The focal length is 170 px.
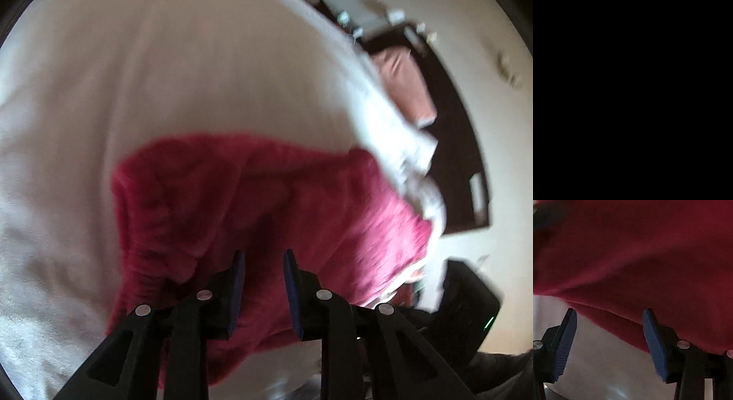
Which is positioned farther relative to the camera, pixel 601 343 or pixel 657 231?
pixel 601 343

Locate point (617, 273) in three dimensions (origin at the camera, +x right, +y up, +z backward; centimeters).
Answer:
(-1.9, 3.3, -21.3)

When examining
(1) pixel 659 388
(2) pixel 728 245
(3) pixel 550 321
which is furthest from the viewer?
(3) pixel 550 321

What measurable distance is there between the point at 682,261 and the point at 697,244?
2.7 cm

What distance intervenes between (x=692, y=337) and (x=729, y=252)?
106 mm

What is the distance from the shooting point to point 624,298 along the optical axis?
213mm

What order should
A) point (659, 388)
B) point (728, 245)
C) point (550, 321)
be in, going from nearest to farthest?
point (728, 245) < point (659, 388) < point (550, 321)

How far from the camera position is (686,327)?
7.62 inches

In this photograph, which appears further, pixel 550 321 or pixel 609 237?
pixel 550 321

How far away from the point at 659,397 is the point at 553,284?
8.96 inches

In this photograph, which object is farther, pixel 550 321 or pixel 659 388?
pixel 550 321

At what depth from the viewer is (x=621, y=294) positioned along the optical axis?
21.4cm

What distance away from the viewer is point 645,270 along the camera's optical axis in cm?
20.6

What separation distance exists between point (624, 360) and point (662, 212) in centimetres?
20.7

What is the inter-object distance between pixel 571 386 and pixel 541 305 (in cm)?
17.0

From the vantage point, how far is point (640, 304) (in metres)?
0.208

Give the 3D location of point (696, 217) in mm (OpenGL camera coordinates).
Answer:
(75, 89, -171)

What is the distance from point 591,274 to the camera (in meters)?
0.214

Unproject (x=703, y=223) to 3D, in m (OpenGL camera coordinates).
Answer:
(0.083, 0.082, -0.170)

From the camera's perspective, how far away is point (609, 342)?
252mm

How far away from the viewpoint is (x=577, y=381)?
280 mm

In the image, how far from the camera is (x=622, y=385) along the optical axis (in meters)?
0.249

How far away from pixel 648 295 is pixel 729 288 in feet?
0.322
